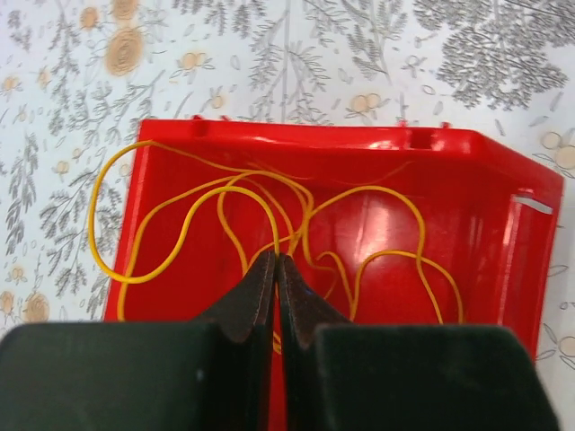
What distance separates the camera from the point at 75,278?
0.273 m

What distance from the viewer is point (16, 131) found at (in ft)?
1.033

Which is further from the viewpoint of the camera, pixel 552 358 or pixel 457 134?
pixel 552 358

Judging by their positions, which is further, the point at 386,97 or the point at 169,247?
the point at 386,97

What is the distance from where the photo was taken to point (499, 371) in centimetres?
3.1

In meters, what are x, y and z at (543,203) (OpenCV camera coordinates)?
(0.102, -0.006, 0.136)

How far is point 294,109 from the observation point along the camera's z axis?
0.724 feet

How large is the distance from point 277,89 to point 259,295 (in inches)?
6.59

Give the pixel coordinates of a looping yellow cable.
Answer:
[181,202]

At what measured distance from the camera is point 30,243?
295 millimetres

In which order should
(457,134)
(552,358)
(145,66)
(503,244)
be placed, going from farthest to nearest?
(145,66) > (552,358) > (503,244) > (457,134)

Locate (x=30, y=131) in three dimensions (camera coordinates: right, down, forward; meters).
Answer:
(-0.222, -0.077, 0.308)

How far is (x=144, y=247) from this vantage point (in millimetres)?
160

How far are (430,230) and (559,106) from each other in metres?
0.085

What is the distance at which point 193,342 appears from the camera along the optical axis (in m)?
0.033

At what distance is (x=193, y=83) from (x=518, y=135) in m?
0.204

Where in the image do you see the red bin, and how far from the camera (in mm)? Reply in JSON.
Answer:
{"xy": [359, 138], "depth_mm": 127}

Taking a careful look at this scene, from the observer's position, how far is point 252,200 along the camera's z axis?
220 millimetres

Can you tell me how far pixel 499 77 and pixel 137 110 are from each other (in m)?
0.238
